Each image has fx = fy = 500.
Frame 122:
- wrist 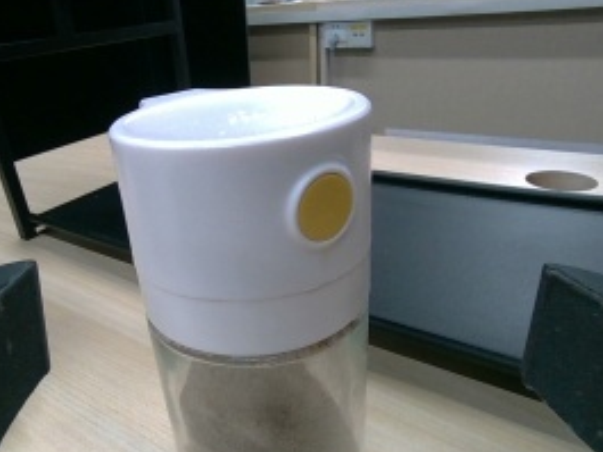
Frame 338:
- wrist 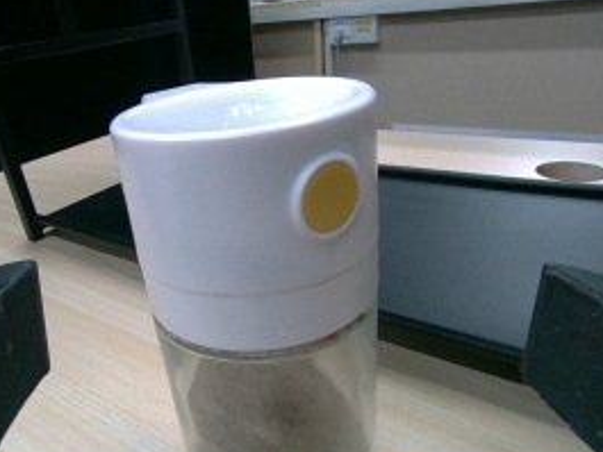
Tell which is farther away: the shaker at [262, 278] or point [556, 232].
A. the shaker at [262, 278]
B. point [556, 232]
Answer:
B
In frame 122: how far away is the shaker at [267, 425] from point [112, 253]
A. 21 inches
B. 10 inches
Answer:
B
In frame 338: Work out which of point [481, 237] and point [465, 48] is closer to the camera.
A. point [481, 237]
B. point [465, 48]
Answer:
A
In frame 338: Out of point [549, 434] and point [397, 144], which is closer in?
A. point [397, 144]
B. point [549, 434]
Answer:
B
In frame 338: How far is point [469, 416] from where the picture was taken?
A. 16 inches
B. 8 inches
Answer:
B
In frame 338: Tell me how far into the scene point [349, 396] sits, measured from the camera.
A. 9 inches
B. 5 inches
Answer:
B
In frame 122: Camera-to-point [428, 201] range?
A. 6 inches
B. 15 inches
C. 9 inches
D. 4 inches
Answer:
B
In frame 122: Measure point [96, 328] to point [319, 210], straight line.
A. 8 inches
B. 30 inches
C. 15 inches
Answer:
A
